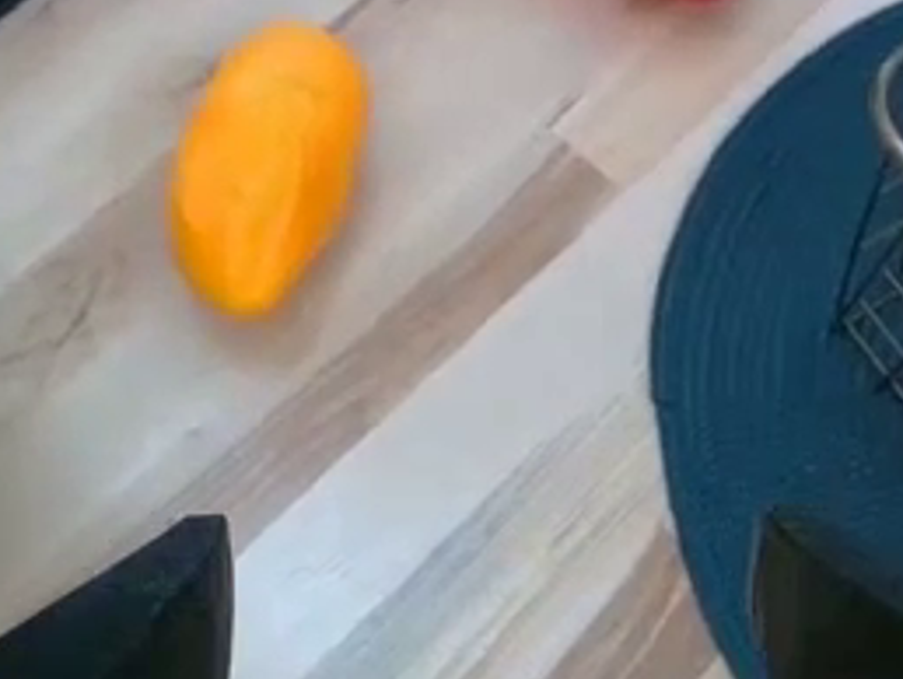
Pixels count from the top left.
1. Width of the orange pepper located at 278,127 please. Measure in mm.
58 mm
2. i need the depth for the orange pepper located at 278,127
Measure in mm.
375 mm
